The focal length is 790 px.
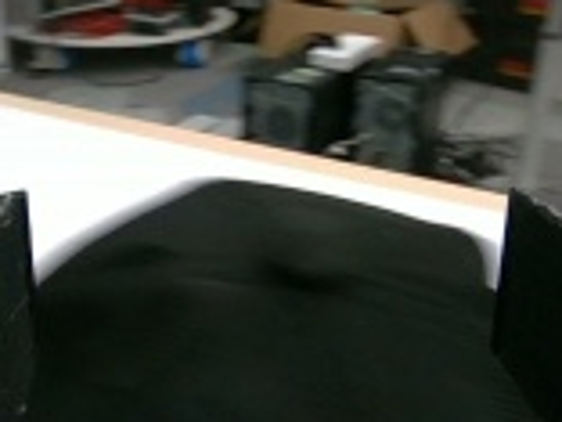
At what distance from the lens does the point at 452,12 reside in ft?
9.294

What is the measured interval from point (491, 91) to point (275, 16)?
828 mm

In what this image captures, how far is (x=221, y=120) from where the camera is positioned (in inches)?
94.05

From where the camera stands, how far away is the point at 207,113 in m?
2.480

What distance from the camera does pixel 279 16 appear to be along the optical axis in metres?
2.745

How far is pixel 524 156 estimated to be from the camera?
1934 mm

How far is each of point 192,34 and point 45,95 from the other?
2.217 ft

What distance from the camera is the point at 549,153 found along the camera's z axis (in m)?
2.462

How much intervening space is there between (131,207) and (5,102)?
0.773ft

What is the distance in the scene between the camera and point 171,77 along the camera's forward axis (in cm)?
285.8

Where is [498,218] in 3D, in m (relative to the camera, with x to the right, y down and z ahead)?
(0.126, 0.004, 0.481)

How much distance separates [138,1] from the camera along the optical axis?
3.010 metres

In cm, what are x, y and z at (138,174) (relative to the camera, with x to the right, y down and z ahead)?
(-9.4, -2.4, 50.7)
